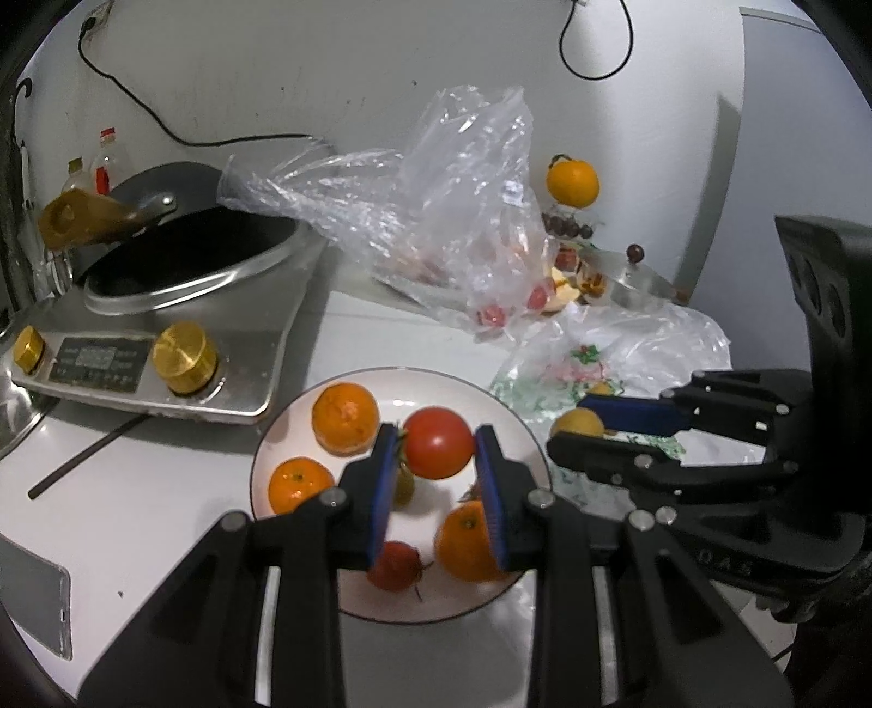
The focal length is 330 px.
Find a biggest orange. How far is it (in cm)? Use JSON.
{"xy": [461, 544], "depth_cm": 13.8}
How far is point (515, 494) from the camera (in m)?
0.08
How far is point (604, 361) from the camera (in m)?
0.30
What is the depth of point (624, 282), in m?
0.39
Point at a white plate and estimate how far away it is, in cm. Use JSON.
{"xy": [401, 391], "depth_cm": 24.6}
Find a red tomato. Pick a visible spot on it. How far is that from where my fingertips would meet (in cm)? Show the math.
Where the fingertips would meet: at (432, 438), depth ≈ 13.1 cm
Red tomato: at (437, 441), depth ≈ 11.0 cm
Forward = object depth − fingertip depth = 11.0 − 13.1 = -2.1 cm
Right of the fingertips ≈ 0.2 cm
Down from the fingertips ≈ -0.5 cm
Total distance = √(forward² + right² + down²) = √((-2.1)² + 0.2² + (-0.5)²) = 2.2 cm
